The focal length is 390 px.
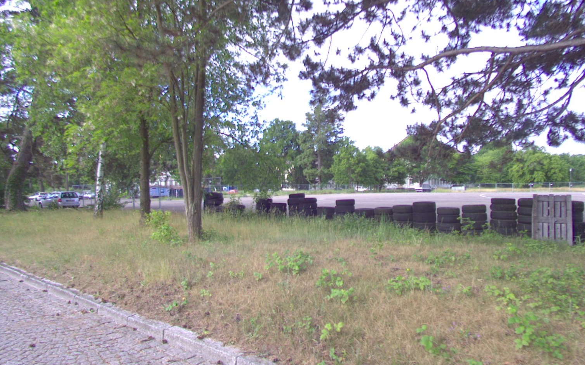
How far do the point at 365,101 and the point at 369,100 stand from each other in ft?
0.38

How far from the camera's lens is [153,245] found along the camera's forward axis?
8.97 m

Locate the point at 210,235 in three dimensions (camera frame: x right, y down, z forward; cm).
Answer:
(-196, 125, 936)

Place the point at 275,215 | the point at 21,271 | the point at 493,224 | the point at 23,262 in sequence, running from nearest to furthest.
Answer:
1. the point at 21,271
2. the point at 23,262
3. the point at 493,224
4. the point at 275,215

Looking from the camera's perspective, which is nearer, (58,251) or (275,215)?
(58,251)

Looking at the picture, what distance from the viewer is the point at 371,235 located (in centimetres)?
965

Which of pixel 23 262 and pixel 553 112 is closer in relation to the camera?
pixel 23 262

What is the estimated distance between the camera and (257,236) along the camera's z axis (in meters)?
9.77

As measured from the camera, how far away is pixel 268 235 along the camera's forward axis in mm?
10175

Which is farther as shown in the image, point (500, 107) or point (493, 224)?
point (493, 224)

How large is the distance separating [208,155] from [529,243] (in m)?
7.98

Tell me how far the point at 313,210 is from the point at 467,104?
261 inches

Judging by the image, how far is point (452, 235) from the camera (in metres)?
8.81

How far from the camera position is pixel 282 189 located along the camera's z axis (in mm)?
13883

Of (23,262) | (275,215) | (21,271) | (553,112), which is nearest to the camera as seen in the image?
(21,271)

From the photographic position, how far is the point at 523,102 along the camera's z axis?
7.79 m

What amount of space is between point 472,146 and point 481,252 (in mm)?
2810

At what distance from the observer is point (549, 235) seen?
28.9ft

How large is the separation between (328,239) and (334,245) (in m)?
1.34

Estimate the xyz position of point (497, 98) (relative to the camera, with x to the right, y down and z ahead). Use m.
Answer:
(4.25, -1.70, 7.96)

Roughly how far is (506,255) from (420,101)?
4.12 metres

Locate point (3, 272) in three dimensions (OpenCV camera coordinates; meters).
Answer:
(-5.72, 1.73, 7.77)

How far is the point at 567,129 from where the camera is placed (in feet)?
28.9
